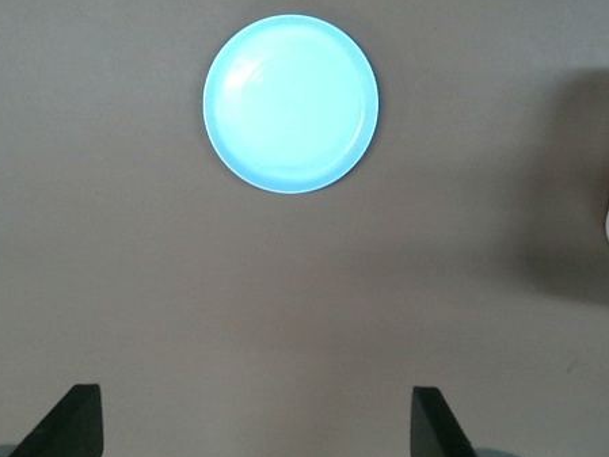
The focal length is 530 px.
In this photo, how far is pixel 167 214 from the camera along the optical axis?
597 mm

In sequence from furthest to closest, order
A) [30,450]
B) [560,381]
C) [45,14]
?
[560,381] > [45,14] > [30,450]

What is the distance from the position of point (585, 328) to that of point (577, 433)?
135 mm

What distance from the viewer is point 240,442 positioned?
0.659 m

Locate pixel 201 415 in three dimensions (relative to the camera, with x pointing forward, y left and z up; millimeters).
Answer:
(652, 128, -232)

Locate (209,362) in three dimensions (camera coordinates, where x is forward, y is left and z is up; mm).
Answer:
(636, 115, -162)

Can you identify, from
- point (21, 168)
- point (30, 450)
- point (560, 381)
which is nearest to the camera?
point (30, 450)

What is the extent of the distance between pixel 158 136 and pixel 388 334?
34.9cm

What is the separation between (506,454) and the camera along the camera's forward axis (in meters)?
0.654

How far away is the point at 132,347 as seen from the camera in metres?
0.633

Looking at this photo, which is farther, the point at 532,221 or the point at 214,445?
the point at 214,445

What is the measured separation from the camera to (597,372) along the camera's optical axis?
24.72 inches

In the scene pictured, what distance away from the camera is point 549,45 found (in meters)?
0.548

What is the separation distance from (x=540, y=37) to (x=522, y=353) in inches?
13.94

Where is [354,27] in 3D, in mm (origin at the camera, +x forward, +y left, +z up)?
(548, -52, 211)

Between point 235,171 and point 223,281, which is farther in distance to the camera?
point 223,281

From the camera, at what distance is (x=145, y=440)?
2.168 ft

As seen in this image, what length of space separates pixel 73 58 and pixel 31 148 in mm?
113

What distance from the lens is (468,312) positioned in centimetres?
61.5

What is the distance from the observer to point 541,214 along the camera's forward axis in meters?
0.588

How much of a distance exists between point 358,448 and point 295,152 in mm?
373

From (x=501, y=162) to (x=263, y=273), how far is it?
291 mm

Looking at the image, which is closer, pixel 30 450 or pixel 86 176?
pixel 30 450
